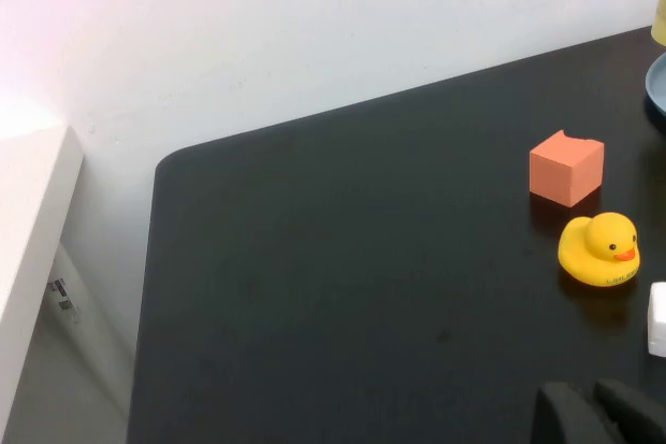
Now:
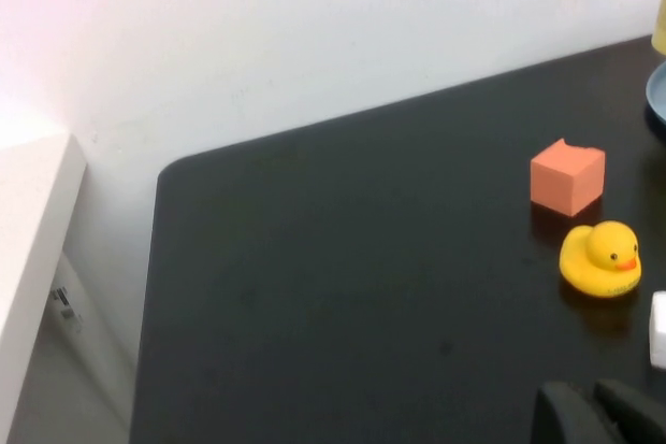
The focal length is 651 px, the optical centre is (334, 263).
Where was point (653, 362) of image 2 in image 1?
[651, 351]
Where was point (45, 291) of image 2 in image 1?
[43, 282]
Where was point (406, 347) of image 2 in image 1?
[405, 338]
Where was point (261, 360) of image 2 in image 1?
[260, 351]
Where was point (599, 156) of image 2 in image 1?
[598, 147]
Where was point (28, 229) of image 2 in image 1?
[26, 220]
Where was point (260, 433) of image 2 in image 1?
[258, 423]
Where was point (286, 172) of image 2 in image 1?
[284, 163]
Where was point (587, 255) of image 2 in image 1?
[585, 245]
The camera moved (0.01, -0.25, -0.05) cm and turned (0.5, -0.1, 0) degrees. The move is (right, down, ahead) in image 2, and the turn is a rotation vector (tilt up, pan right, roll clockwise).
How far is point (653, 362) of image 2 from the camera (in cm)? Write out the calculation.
Same point in image 1: (651, 351)
Lens distortion: small
Corrected for the turn = (651, 351) rotated by (-0.5, 0.1, 0) degrees = (653, 357)
Shift in y = 357 - 362 = -5 px, too small to triangulate
Depth by eye ≈ 37.8 cm
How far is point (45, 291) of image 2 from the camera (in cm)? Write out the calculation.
Same point in image 1: (43, 282)
Lens distortion: small
Corrected for the turn = (43, 282) rotated by (-0.5, 0.1, 0) degrees = (44, 288)
Shift in y = 288 - 291 = -3 px, too small to triangulate
Depth by eye ≈ 52.8 cm
